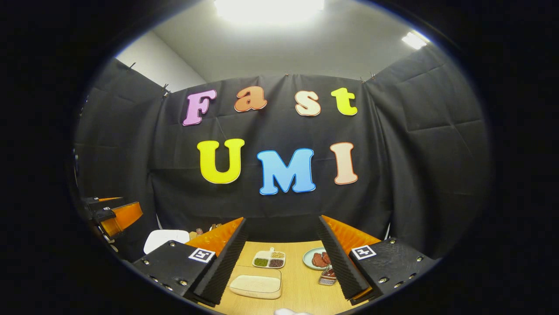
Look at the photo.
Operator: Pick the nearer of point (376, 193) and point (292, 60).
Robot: point (376, 193)
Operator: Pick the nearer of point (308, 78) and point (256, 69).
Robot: point (308, 78)
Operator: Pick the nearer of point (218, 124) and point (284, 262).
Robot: point (284, 262)
